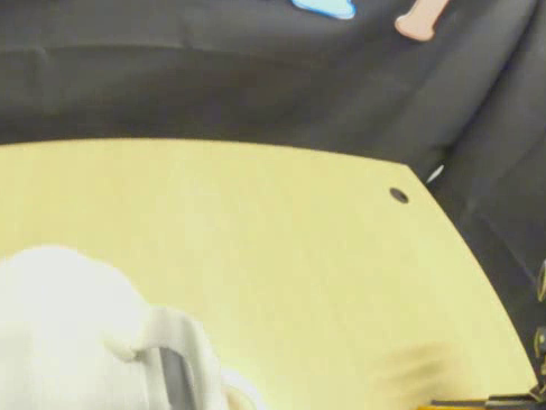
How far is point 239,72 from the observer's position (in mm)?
912

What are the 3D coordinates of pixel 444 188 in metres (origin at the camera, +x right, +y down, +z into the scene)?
(0.710, -0.114, 1.379)

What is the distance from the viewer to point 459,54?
100.2 centimetres

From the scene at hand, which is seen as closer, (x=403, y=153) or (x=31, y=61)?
(x=31, y=61)

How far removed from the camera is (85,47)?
72.1 cm

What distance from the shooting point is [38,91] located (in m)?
0.738

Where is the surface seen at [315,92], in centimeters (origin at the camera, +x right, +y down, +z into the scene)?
(13.3, -38.3, 102.3)

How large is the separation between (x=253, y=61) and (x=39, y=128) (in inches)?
23.52

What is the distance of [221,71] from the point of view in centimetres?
89.5

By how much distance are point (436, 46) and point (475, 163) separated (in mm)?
529

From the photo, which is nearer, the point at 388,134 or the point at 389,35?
the point at 389,35

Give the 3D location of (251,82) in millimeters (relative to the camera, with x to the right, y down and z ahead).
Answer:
(-46, -388, 944)

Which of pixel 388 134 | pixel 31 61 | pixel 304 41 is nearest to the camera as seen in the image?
pixel 31 61

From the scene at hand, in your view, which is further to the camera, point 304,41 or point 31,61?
point 304,41

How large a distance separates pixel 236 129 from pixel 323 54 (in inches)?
14.23

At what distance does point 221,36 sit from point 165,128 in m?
0.330

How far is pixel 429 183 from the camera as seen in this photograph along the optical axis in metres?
1.399

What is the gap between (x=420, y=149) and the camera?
1287 mm

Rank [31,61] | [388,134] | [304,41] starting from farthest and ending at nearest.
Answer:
1. [388,134]
2. [304,41]
3. [31,61]

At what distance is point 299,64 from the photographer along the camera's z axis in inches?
37.09

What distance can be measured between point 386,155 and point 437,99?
318 millimetres

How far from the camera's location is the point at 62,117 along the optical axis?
0.810m

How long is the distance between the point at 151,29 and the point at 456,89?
0.988 metres
